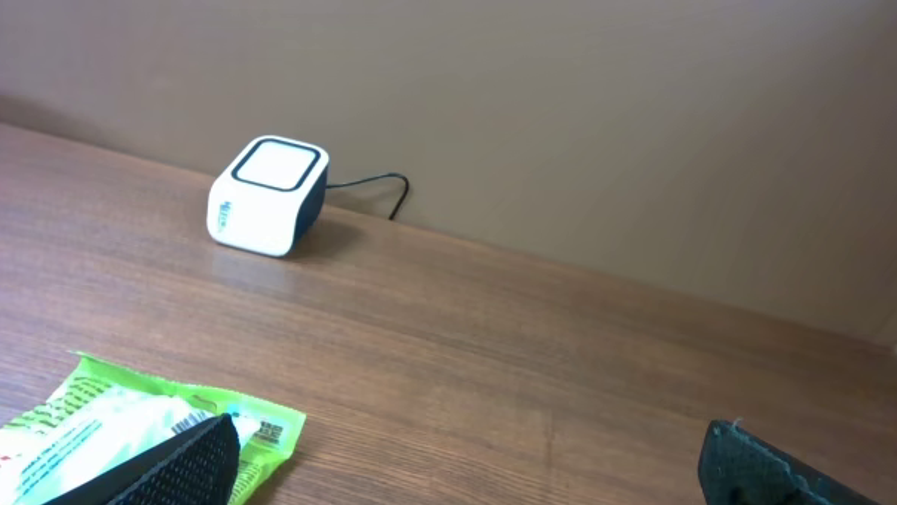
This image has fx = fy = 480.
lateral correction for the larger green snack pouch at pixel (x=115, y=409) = left
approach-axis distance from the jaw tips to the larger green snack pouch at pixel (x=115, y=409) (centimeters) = 12
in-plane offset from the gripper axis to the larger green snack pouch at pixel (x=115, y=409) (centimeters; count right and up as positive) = -19, -10
